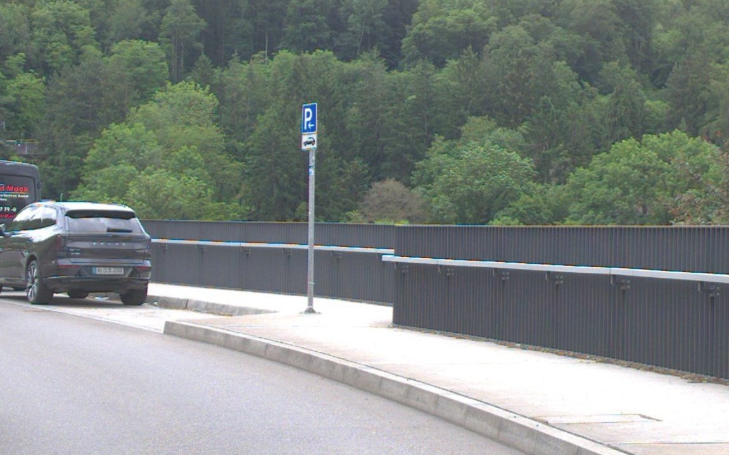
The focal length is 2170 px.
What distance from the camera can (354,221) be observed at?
3743cm

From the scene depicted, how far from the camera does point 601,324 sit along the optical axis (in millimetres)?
21738

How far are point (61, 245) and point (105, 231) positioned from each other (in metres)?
0.96

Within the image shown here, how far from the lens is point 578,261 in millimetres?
22501

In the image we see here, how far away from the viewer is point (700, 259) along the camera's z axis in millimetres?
19131

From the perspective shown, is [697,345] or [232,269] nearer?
[697,345]

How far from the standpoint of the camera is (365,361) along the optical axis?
814 inches

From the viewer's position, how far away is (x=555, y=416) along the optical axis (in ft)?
49.9

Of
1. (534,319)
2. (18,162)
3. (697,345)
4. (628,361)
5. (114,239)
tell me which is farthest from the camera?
(18,162)

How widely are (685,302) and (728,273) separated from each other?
1011mm

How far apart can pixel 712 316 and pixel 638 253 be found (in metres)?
2.07

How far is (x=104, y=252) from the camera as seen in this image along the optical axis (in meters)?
36.1

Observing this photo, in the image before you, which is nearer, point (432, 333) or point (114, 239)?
point (432, 333)

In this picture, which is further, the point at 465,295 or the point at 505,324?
the point at 465,295

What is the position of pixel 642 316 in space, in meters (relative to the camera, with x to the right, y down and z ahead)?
(2.66, 0.85, 20.71)

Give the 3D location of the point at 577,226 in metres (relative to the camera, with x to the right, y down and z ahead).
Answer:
(2.22, -0.02, 22.51)

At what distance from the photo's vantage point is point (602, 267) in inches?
858

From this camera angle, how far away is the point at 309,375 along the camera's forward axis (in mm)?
21045

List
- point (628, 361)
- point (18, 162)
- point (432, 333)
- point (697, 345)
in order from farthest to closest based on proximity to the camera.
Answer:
point (18, 162)
point (432, 333)
point (628, 361)
point (697, 345)

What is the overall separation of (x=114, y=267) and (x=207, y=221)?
8.08 m

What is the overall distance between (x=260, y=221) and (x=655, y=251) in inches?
853

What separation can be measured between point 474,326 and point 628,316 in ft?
16.5

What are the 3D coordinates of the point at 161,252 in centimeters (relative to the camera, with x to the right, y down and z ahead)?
(-340, 42, 3637)
